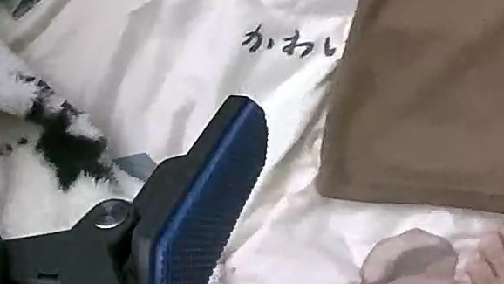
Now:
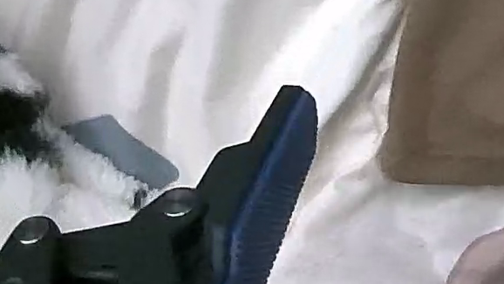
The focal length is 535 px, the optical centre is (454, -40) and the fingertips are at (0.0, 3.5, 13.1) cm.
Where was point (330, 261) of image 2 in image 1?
[283, 247]
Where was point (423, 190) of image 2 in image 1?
[346, 204]
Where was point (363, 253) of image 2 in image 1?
[305, 244]
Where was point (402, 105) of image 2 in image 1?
[329, 149]
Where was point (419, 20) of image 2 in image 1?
[340, 95]
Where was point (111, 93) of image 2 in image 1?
[146, 139]
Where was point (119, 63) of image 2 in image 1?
[152, 120]
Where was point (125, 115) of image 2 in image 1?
[155, 153]
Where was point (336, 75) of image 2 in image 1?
[287, 131]
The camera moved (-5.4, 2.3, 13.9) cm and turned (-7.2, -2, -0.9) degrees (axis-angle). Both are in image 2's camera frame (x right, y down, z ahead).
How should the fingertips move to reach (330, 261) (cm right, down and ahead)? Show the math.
Same point in image 1: (283, 247)
Lens distortion: too large to triangulate
Estimated depth ~ 20.2 cm
Right of the camera ~ -5.4 cm
Down from the camera ~ 13.1 cm
Offset = (right, down, depth) - fingertips = (-5.4, 13.1, 20.2) - (0.0, 3.5, 13.1) = (-5.4, 9.6, 7.1) cm
Is that point where the fingertips would close? no
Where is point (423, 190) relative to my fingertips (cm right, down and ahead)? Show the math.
Same point in image 1: (346, 204)
Lens distortion: too large to triangulate
Estimated depth ~ 22.4 cm
Right of the camera ~ -1.4 cm
Down from the camera ~ 10.3 cm
Offset = (right, down, depth) - fingertips = (-1.4, 10.3, 22.4) - (0.0, 3.5, 13.1) = (-1.4, 6.8, 9.3) cm
Is that point where the fingertips would close? no
